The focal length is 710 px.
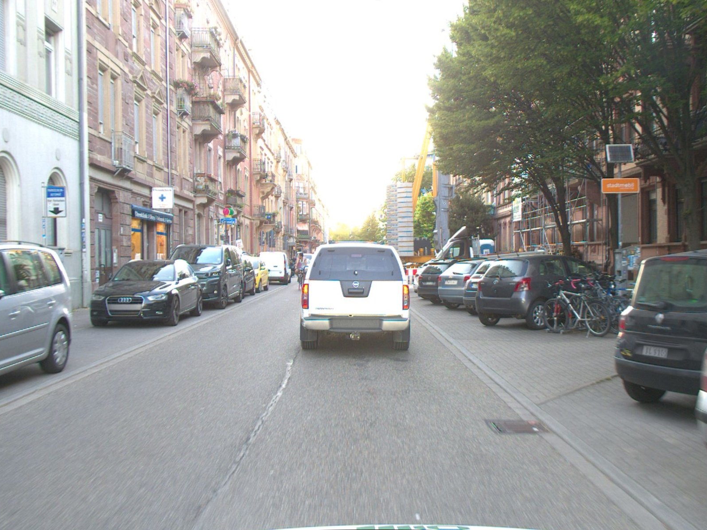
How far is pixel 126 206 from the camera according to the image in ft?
80.9

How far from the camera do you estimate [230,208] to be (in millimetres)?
42394

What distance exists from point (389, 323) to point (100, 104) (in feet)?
49.6

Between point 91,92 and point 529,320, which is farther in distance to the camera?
point 91,92

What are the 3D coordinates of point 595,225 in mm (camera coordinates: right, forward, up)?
(12158, 35454, 1909)

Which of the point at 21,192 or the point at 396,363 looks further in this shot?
the point at 21,192

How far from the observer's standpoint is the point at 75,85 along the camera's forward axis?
2066 centimetres

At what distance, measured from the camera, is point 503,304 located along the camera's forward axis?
49.6 feet

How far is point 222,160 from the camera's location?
4443 cm

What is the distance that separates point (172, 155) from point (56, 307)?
75.7 feet

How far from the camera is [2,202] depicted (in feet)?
55.5

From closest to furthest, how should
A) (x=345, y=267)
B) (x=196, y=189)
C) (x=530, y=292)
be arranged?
(x=345, y=267), (x=530, y=292), (x=196, y=189)

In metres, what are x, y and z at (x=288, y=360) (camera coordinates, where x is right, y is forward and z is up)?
(-0.98, 10.92, -1.39)

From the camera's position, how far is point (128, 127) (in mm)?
25073

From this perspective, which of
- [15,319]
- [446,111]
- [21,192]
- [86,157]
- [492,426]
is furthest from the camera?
[446,111]

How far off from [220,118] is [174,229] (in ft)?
30.2

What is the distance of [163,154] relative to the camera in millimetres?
30191

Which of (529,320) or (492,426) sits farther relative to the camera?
(529,320)

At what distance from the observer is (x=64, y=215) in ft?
58.6

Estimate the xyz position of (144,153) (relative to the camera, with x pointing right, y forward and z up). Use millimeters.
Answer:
(-8023, 27669, 4108)

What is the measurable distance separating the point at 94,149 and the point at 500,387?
1679cm

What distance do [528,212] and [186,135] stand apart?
24.7 meters

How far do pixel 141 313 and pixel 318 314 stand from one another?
5739 mm
